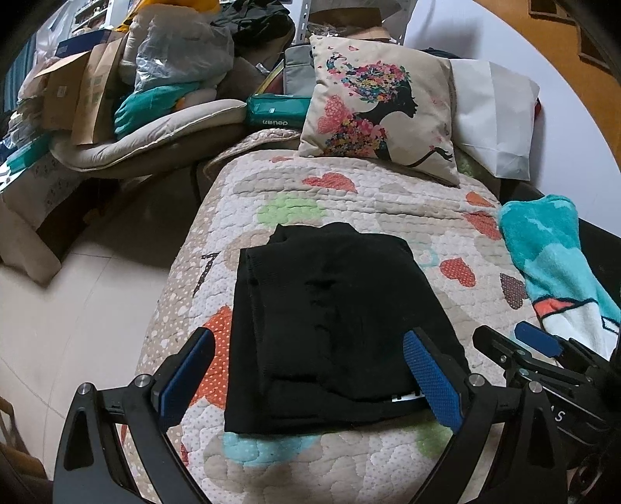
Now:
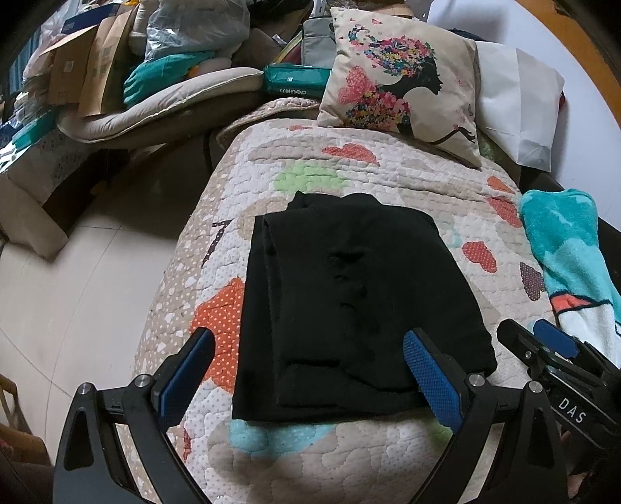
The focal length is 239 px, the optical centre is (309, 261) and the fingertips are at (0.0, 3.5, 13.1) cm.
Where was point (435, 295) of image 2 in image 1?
[405, 314]
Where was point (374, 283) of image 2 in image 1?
[347, 306]
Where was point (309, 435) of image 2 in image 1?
[296, 446]
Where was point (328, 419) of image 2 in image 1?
[312, 430]
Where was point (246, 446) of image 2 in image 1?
[238, 457]
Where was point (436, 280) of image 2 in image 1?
[406, 301]
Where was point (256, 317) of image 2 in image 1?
[243, 341]
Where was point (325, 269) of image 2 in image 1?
[302, 295]
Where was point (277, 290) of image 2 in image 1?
[260, 316]
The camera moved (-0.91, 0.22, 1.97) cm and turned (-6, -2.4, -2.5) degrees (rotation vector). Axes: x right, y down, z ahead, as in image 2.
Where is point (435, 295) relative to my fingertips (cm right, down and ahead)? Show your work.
In image 1: (405, 314)
Lens distortion: too large to triangulate
Estimated depth ≈ 14.8 cm
Right of the camera ≈ 8.7 cm
Down from the camera ≈ 2.4 cm
From the fingertips = (right, down, depth) - fingertips = (8.7, 2.4, 14.8) - (0.0, 3.5, 13.1) = (8.7, -1.1, 1.7) cm
Would closing now pinch that exact spot? no
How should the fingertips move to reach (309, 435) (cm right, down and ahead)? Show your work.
In image 1: (296, 446)
Lens distortion: too large to triangulate
Estimated depth ≈ 12.9 cm
Right of the camera ≈ 0.0 cm
Down from the camera ≈ 11.7 cm
From the fingertips = (right, down, depth) - fingertips = (0.0, 11.7, 12.9) - (0.0, 3.5, 13.1) = (0.0, 8.2, -0.2) cm
Would closing now pinch that exact spot? no
